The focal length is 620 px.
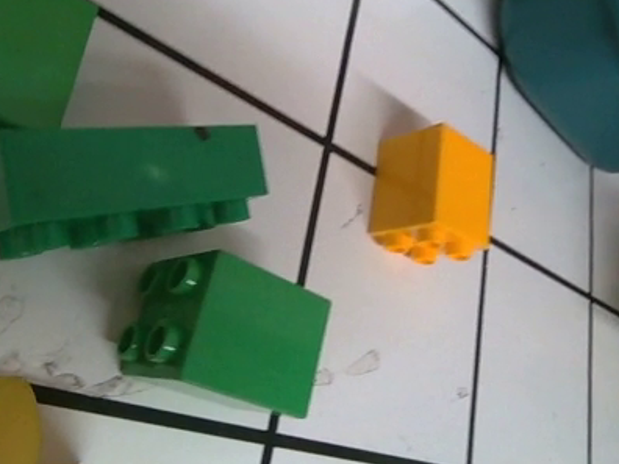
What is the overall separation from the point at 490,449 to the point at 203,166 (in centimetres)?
18.2

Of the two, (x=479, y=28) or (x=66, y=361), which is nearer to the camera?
(x=66, y=361)

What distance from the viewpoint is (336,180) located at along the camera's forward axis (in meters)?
0.223

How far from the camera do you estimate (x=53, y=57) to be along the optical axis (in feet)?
0.476

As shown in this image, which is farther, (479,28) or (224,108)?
(479,28)

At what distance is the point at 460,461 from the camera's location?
0.808ft

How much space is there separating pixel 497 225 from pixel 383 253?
0.081 metres

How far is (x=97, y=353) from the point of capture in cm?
16.0

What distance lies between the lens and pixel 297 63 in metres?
0.217

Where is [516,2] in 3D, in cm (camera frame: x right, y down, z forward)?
(10.2, -11.3, 29.2)

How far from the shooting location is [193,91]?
0.616 feet

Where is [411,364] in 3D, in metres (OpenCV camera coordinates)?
(0.039, 0.050, 0.235)

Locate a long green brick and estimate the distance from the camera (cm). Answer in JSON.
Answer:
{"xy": [113, 188], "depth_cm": 13.5}

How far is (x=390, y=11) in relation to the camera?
256mm

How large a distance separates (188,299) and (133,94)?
2.51 inches

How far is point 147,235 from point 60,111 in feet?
0.116

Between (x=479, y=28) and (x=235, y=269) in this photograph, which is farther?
(x=479, y=28)

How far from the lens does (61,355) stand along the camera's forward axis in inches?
6.08
